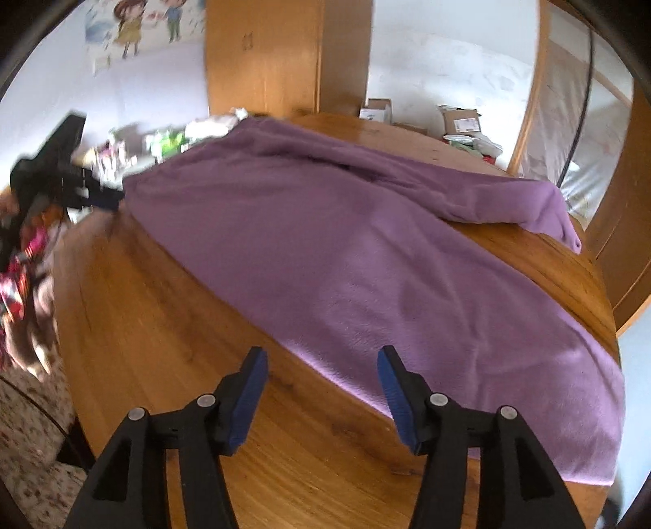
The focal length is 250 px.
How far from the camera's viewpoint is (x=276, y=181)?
260 millimetres

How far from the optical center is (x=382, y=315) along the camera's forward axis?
153 millimetres

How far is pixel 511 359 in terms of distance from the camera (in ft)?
0.424

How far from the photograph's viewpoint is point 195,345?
136 mm

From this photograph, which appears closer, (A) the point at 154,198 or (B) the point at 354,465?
(B) the point at 354,465

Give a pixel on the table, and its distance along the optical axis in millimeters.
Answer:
(142, 325), 139 millimeters

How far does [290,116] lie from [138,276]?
3.894ft

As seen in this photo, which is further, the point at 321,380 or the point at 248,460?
the point at 321,380

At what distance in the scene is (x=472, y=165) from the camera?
383 millimetres

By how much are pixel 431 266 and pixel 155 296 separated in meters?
0.213

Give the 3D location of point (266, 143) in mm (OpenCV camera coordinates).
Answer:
(-85, -215, 327)

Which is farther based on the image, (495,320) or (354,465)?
(495,320)

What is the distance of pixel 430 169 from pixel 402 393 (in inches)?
12.63

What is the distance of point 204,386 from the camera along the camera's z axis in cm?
11.9

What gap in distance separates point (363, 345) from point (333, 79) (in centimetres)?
128.5

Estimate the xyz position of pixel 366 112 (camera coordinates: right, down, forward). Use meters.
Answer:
(0.260, -1.044, 1.226)

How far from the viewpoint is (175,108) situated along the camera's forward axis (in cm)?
102.0

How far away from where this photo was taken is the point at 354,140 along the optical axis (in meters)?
0.393

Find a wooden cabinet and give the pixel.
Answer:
[285, 57]
